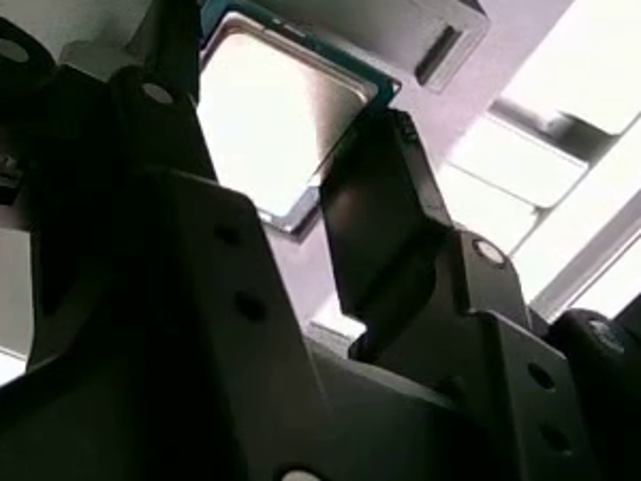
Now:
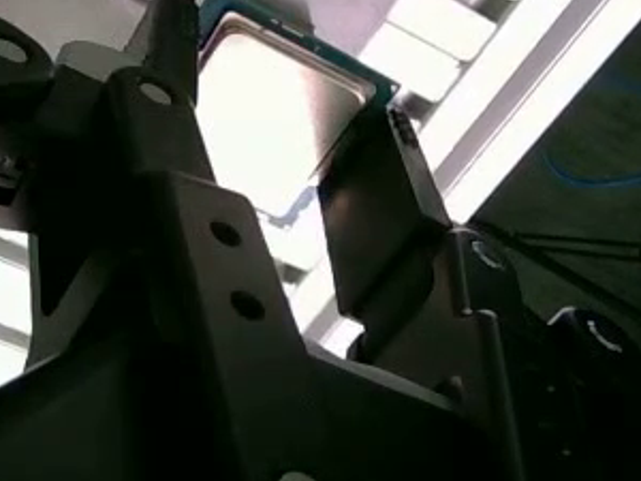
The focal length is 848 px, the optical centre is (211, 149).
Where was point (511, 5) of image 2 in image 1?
[608, 141]
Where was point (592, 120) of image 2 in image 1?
hidden
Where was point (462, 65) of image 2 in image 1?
[540, 212]
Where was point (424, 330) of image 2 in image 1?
on the gripper
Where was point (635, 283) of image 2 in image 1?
out of view
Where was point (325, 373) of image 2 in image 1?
on the gripper
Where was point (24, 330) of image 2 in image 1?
out of view
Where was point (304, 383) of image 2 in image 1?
on the gripper
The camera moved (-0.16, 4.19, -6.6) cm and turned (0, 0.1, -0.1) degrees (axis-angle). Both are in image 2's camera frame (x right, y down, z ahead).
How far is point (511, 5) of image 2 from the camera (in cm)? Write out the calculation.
Match in image 1: (608, 141)
Lens distortion: small
Corrected for the turn = (608, 141) rotated by (0, -0.1, 0.1) degrees = (606, 142)
Shift in y = 142 - 5 = 137 px
Pixels from centre = 142 - 149 = -7 px
Depth = (focal length * move down - pixels from centre * move ahead) / shift = (848 * 4.19 - (-7) * (-6.6)) / 137 = (3553.12 - 46.2) / 137 = 3506.92 / 137 = 25.6 cm
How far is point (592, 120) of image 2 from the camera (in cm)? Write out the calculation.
Match in image 1: hidden, so can't triangulate
Estimated depth: about 125.4 cm
